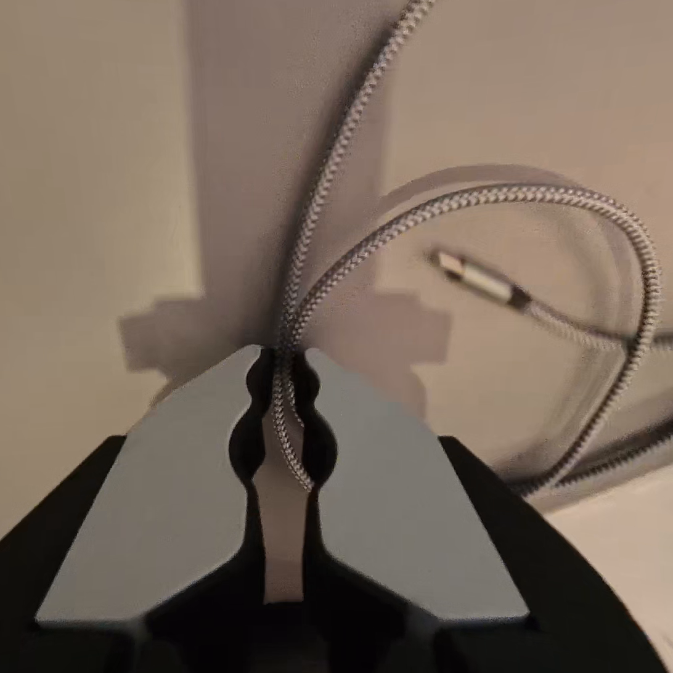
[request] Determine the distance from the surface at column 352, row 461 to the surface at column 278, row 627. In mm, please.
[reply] 114 mm.
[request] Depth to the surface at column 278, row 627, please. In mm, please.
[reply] 165 mm.
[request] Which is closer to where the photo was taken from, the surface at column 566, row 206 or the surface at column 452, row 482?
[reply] The surface at column 452, row 482.
